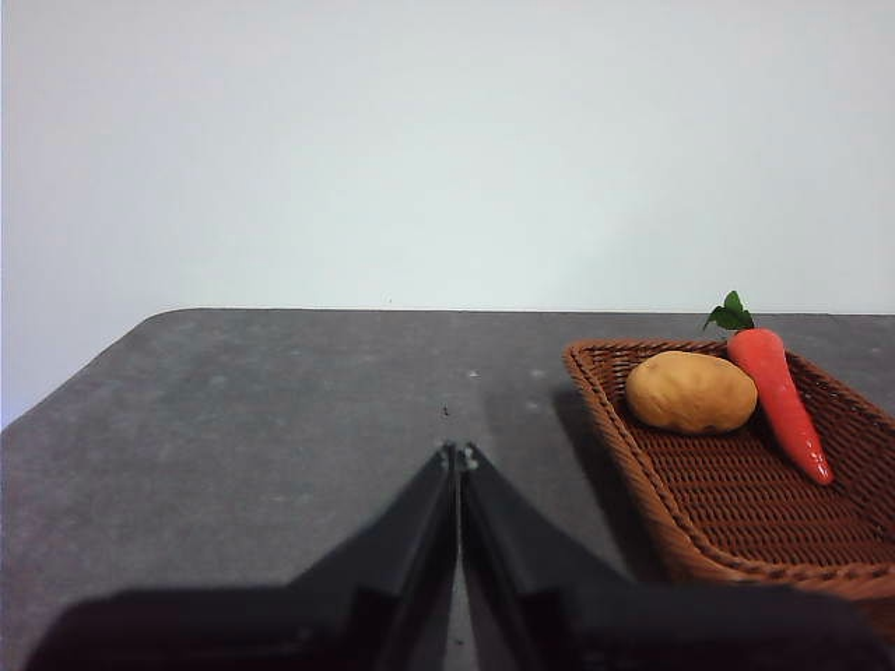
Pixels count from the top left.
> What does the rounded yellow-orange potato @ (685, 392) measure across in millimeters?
59
